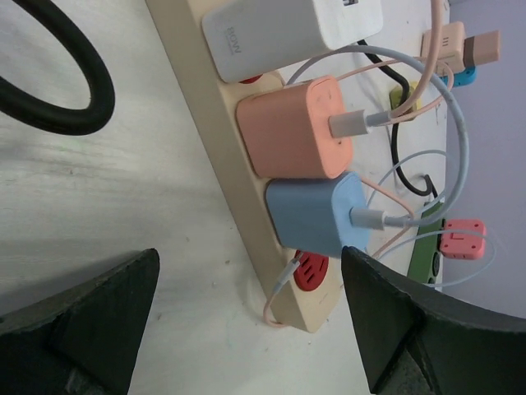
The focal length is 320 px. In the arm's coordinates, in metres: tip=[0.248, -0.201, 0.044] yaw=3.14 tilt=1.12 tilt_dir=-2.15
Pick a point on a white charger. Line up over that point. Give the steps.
White charger: at (256, 37)
Where the gripper would land: (197, 245)
Gap right in the picture: about -0.015 m, ignoring height (the point only appears right of the landing spot because of the viewpoint)
Gap up in the picture: about 0.088 m
Picture right, in the arm's axes = (cos(yaw), sin(yaw)) = (cos(3.14), sin(3.14)) = (-1.000, 0.002)
Picture up, in the arm's axes = (-sin(yaw), cos(yaw)) = (-0.002, -1.000)
Move = gap right * picture right + gap up * picture up = -0.015 * (-1.000, 0.002) + 0.088 * (-0.002, -1.000) = (0.015, -0.088) m
New position = tip + move = (0.248, -0.201) + (0.015, -0.088) = (0.263, -0.289) m
Length of the move = sqrt(0.015^2 + (-0.088)^2) = 0.089 m
Lined up to begin with (within 0.02 m)? 0.089 >= 0.02, so no
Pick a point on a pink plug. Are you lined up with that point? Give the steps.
Pink plug: at (459, 246)
Where the gripper would land: (197, 245)
Gap right in the picture: about 0.429 m
Gap up in the picture: about -0.039 m
Picture right, in the arm's axes = (cos(yaw), sin(yaw)) = (cos(3.14), sin(3.14)) = (-1.000, 0.002)
Picture up, in the arm's axes = (-sin(yaw), cos(yaw)) = (-0.002, -1.000)
Move = gap right * picture right + gap up * picture up = 0.429 * (-1.000, 0.002) + (-0.039) * (-0.002, -1.000) = (-0.429, 0.040) m
New position = tip + move = (0.248, -0.201) + (-0.429, 0.040) = (-0.181, -0.161) m
Length of the move = sqrt((-0.429)^2 + 0.040^2) = 0.431 m
Lined up (within 0.02 m)? 0.431 >= 0.02, so no
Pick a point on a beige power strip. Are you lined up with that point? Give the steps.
Beige power strip: at (212, 99)
Where the gripper would land: (197, 245)
Gap right in the picture: about -0.008 m, ignoring height (the point only appears right of the landing spot because of the viewpoint)
Gap up in the picture: about 0.073 m
Picture right, in the arm's axes = (cos(yaw), sin(yaw)) = (cos(3.14), sin(3.14)) = (-1.000, 0.002)
Picture up, in the arm's axes = (-sin(yaw), cos(yaw)) = (-0.002, -1.000)
Move = gap right * picture right + gap up * picture up = -0.008 * (-1.000, 0.002) + 0.073 * (-0.002, -1.000) = (0.008, -0.073) m
New position = tip + move = (0.248, -0.201) + (0.008, -0.073) = (0.256, -0.274) m
Length of the move = sqrt(0.008^2 + (-0.073)^2) = 0.073 m
Lined up (within 0.02 m)? 0.073 >= 0.02, so no
